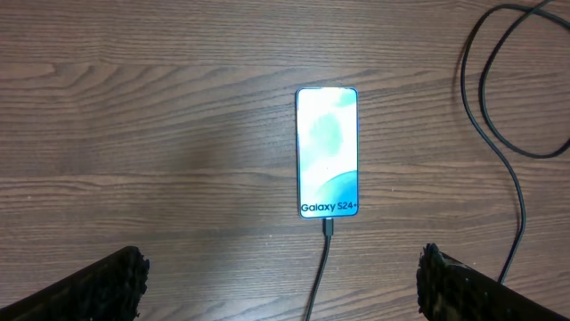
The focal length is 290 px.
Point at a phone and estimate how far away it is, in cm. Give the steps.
Position in the image: (327, 105)
Endpoints: (327, 87), (327, 217)
Span in the image = 217 - 87 = 130 px
True span ~ 15.6 cm
Distance from the camera = focal length * true span / span in the image = 290 * 15.6 / 130 = 34.8 cm
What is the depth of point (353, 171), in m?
0.356
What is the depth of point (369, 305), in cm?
38.1
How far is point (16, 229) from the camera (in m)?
0.319
